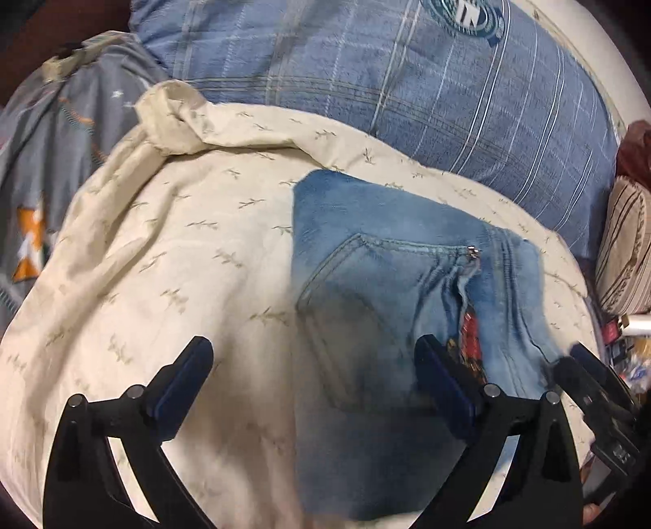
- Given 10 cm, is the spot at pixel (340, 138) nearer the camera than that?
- No.
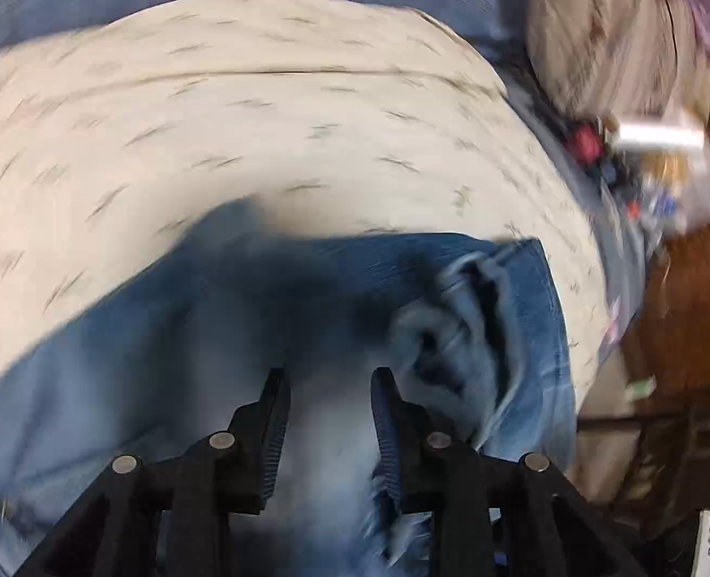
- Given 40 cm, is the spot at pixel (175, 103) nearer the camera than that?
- Yes.
